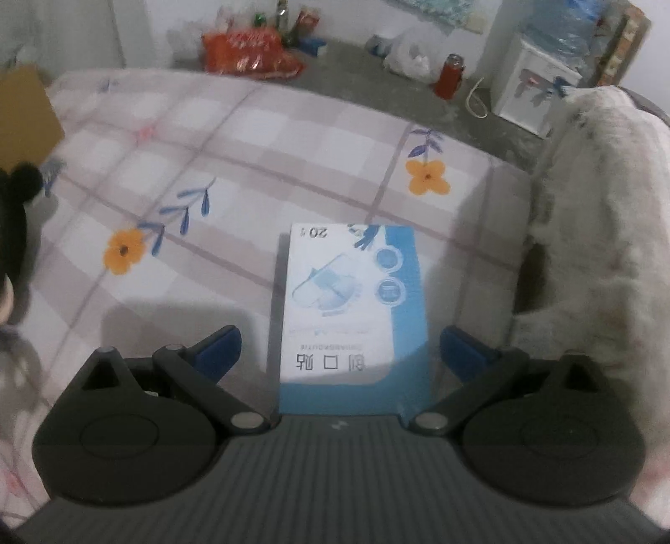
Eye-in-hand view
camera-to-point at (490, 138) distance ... 101.1 cm
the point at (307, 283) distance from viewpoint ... 15.3 cm
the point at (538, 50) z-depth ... 79.0 cm
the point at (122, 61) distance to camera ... 105.5 cm
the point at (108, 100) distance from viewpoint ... 27.5 cm
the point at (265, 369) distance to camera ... 15.0 cm
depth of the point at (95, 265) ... 17.1 cm
